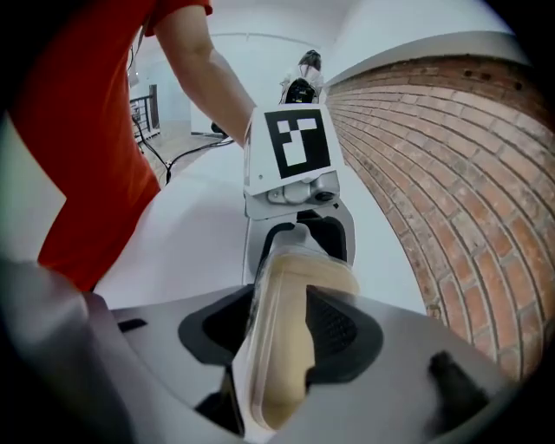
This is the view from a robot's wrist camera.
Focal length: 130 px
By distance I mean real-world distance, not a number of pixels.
point-to-point distance the spot at pixel (252, 192)–the spot at pixel (311, 264)	4.3 inches
the spot at pixel (252, 192) depth from viewpoint	3.8 inches
the spot at pixel (182, 186) observed depth	9.8 inches
front-most of the spot at pixel (292, 222), the spot at pixel (388, 179)	The spot at pixel (292, 222)
the spot at pixel (397, 258) distance from lens	10.0 inches
range delta the spot at pixel (311, 264) minus the spot at pixel (285, 119)	2.6 inches
point-to-point distance the spot at pixel (397, 258)–the spot at pixel (388, 179)	16.7 inches
